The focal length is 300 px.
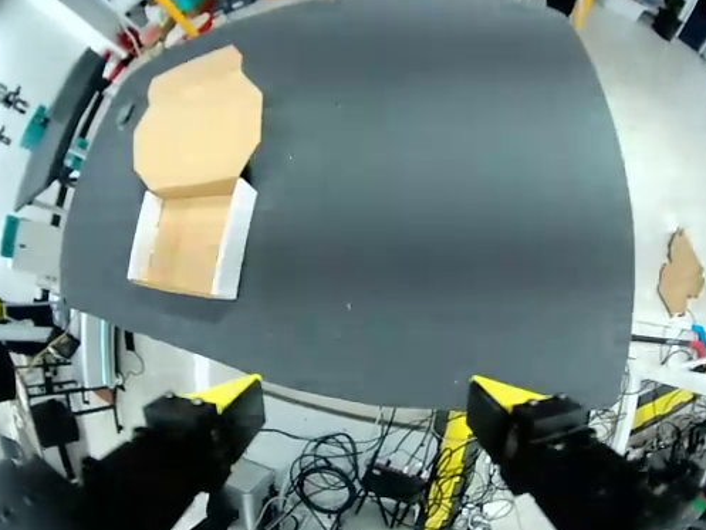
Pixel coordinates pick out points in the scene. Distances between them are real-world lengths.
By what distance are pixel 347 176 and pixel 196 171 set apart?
202mm

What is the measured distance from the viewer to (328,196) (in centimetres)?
34.5

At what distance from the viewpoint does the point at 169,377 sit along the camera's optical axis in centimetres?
126.5

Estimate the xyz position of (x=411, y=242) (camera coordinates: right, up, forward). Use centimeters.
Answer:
(6.2, 2.4, 31.4)

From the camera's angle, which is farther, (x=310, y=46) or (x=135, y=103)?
(x=135, y=103)

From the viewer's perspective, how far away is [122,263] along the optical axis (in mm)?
429

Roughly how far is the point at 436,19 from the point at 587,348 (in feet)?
1.754

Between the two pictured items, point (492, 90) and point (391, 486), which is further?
point (391, 486)

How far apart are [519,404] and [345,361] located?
0.252 meters

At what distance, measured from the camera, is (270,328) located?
0.337 metres

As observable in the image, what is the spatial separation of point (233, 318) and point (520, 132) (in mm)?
430

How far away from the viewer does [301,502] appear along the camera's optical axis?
2.839 ft

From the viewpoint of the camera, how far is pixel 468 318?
11.33 inches

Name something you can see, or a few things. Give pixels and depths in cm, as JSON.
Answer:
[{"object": "box", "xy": [191, 181], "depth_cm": 35.0}]

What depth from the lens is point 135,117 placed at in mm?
511

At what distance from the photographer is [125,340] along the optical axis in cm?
135.7

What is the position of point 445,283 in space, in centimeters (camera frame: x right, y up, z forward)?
(9.6, -1.9, 29.9)

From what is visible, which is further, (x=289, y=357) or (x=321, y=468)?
(x=321, y=468)
